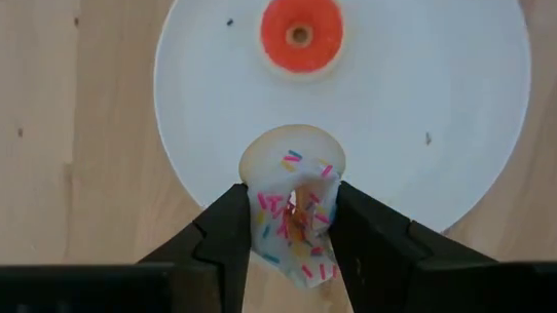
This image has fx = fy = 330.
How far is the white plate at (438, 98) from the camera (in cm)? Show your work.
Actual size ~ 19.7 cm
Edge pixels: (154, 87), (529, 87)
Size in pixels = 529 - 154 = 375 px
Distance from the camera = focal length * actual size / size in pixels = 330 * 19.7 / 375 = 17.3 cm
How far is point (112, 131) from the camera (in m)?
0.215
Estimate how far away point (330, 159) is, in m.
0.098
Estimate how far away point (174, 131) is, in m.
0.191
